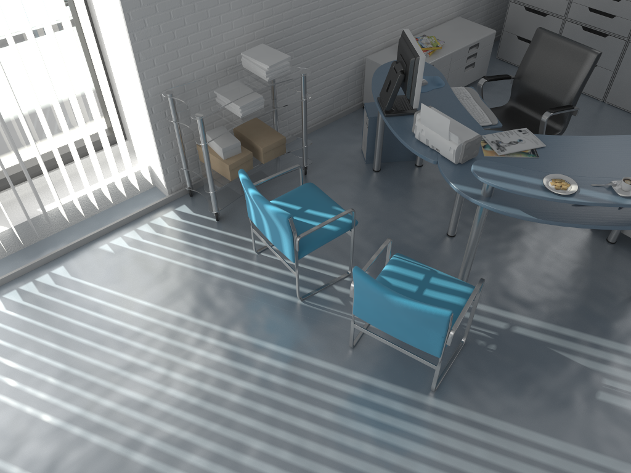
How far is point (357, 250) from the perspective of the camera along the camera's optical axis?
358cm

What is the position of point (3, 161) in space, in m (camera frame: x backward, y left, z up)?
(-3.61, 2.06, 0.50)

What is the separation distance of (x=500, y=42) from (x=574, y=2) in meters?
0.81

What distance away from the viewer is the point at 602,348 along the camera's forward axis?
303 cm

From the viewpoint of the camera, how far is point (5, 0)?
3.13m

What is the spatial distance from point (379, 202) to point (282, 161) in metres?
0.79

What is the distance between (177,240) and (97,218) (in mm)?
637

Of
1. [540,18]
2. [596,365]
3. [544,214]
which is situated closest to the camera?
[544,214]

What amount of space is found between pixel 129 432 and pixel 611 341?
2.63 meters

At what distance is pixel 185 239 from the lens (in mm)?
3665

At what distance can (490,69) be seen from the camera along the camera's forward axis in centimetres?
536

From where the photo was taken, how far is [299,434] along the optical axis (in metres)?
2.68

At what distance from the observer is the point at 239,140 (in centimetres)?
359

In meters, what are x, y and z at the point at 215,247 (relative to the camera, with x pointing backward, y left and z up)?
(-3.61, 0.66, -0.08)

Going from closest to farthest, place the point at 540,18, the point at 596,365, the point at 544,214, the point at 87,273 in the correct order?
1. the point at 544,214
2. the point at 596,365
3. the point at 87,273
4. the point at 540,18

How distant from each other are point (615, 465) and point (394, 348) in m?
1.17

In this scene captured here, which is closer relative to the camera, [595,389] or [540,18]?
[595,389]

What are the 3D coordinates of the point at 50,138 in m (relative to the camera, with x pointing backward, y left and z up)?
(-3.22, 1.56, 0.58)

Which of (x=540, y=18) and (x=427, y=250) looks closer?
(x=427, y=250)

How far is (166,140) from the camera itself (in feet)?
12.0

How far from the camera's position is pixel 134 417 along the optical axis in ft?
9.02

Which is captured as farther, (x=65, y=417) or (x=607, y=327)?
(x=607, y=327)

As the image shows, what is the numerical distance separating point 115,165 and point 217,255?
0.89m
